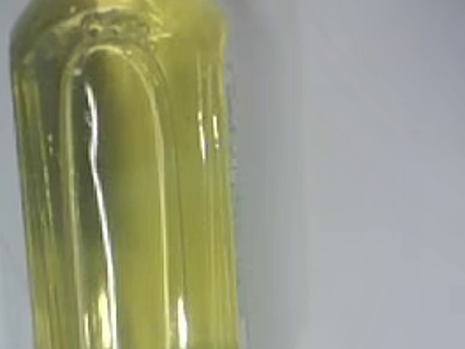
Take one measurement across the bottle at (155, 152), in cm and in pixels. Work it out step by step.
Physical size ≈ 5.8 cm
Edges: (20, 160), (229, 149)
Size in the image = √((229 - 20)² + (160 - 149)²) = 209 px
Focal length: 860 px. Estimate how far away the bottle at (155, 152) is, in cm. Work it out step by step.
Distance = focal length × physical size / size in the image = 860 × 5.8 / 209 = 23.9 cm
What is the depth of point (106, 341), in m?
0.24
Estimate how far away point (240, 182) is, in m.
0.30
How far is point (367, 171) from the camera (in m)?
0.30
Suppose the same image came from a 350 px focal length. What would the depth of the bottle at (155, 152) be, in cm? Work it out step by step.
Distance = focal length × physical size / size in the image = 350 × 5.8 / 209 = 9.7 cm
